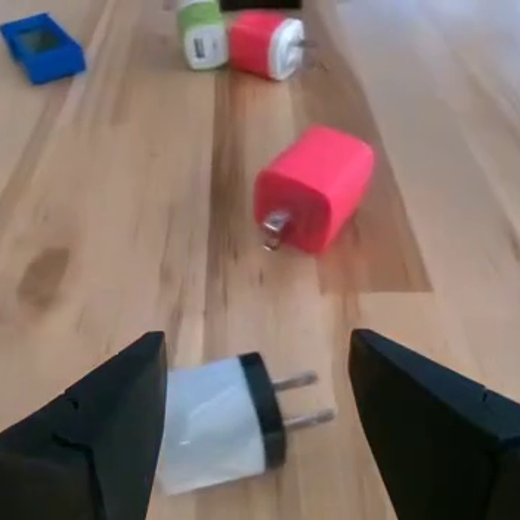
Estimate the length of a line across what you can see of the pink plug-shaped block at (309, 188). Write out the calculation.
Actual span ≈ 5.5 cm
Opposite edges: (266, 246), (349, 135)
Span in the image = √((349 - 266)² + (246 - 135)²) = 139 px
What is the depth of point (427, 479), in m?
0.07
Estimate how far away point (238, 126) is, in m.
0.26
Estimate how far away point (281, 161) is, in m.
0.18
